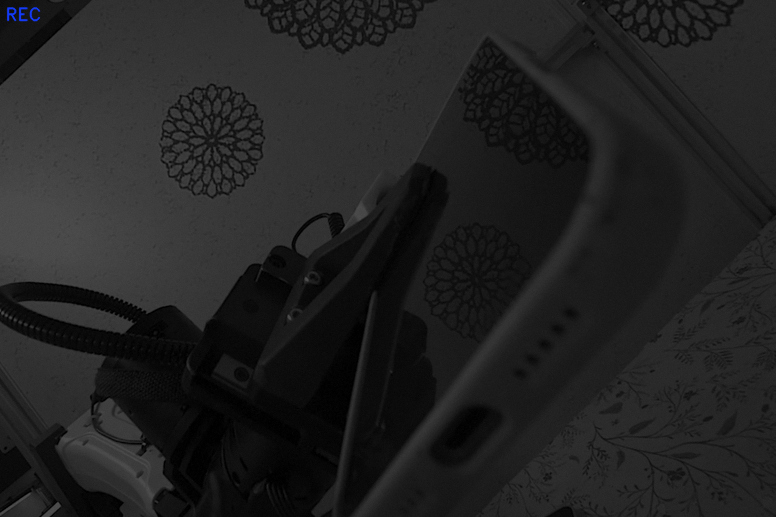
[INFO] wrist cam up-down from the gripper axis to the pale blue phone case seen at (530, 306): 5.8 centimetres up
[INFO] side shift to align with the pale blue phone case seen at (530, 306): 2.4 centimetres right
